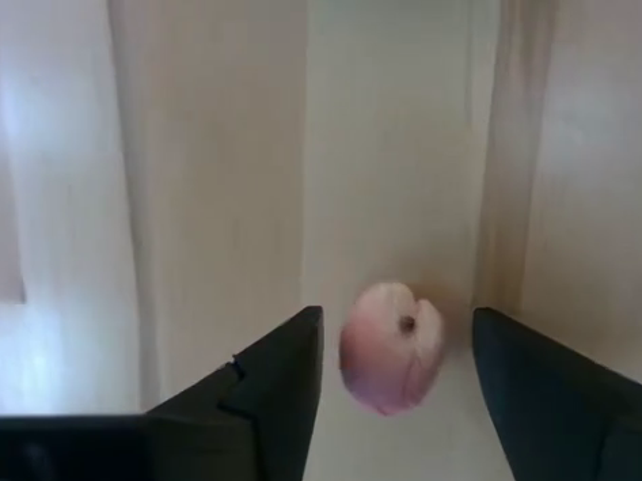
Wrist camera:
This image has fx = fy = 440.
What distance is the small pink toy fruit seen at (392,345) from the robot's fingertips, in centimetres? About 1.2 cm.
